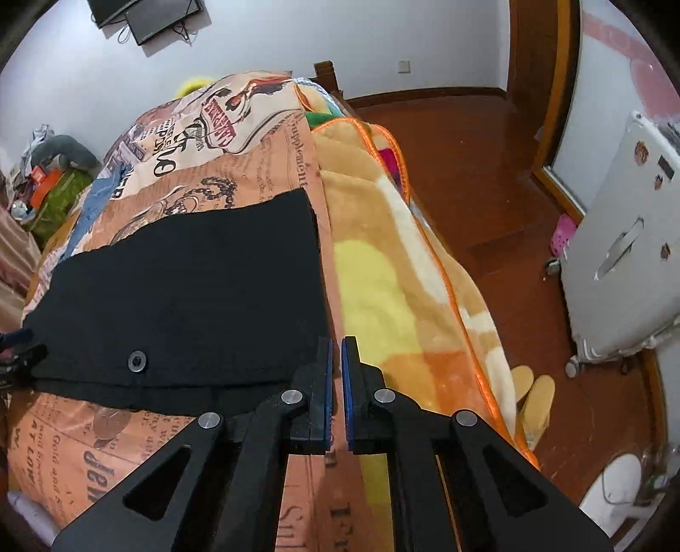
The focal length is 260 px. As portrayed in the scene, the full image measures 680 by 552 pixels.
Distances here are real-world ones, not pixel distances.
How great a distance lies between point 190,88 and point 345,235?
1593mm

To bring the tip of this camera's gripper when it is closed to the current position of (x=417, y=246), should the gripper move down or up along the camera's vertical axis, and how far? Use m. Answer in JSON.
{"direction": "up", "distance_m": 0.067}

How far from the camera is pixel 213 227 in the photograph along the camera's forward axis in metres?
0.244

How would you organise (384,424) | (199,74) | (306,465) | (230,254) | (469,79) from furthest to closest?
(469,79) > (199,74) > (230,254) > (306,465) > (384,424)

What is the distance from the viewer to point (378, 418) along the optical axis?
0.073m

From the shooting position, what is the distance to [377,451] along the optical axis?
6.6cm

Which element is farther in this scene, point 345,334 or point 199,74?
point 199,74

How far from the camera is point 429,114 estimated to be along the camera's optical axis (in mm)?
1281

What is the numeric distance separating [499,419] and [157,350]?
0.273m

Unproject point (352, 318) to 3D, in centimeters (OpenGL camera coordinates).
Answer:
(1.6, -2.7, -19.4)

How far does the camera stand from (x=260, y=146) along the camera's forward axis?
332 mm

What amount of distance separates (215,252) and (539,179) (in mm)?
1306

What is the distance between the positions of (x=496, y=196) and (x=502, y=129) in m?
0.701

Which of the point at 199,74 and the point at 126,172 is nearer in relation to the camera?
the point at 126,172

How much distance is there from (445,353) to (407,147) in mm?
1227

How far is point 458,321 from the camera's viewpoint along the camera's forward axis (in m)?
0.183

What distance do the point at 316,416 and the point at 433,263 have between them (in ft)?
0.561

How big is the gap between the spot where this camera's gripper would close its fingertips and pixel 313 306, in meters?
0.071

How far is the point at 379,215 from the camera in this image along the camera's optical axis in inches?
9.26

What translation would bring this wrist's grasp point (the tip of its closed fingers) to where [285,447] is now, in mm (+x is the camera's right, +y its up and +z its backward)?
(-14, -12, 65)

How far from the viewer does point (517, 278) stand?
0.716 m

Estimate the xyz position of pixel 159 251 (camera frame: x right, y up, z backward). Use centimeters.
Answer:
(-17.9, 3.1, -22.8)

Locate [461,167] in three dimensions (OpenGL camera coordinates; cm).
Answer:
(59.0, 52.0, -100.4)

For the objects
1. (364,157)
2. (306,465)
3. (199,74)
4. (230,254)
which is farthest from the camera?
(199,74)

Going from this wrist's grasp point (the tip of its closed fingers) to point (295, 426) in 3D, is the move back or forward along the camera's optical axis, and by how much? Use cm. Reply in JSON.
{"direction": "back", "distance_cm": 6.0}

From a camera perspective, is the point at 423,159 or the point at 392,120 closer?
the point at 423,159

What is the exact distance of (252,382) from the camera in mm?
167
